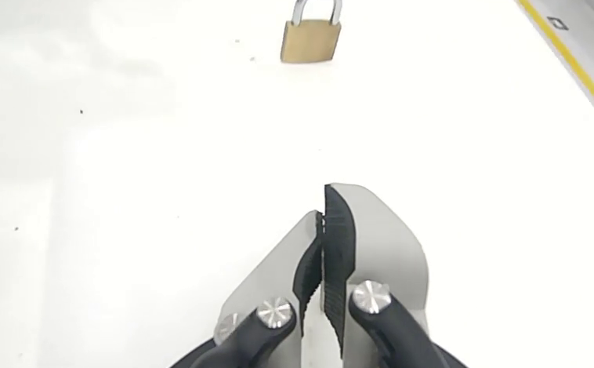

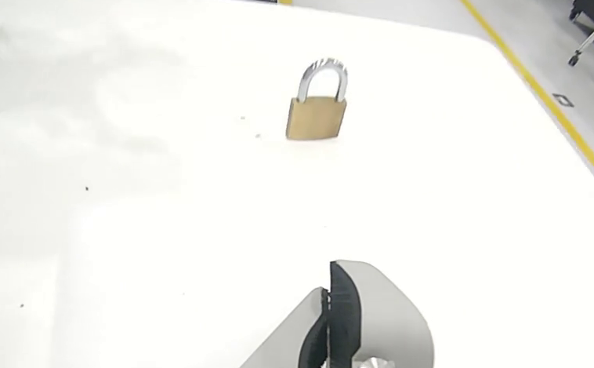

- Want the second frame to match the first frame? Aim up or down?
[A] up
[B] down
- [B] down
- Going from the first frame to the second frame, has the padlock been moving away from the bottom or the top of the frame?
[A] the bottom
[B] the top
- [B] the top
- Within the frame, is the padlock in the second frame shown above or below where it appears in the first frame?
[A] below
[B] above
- [A] below
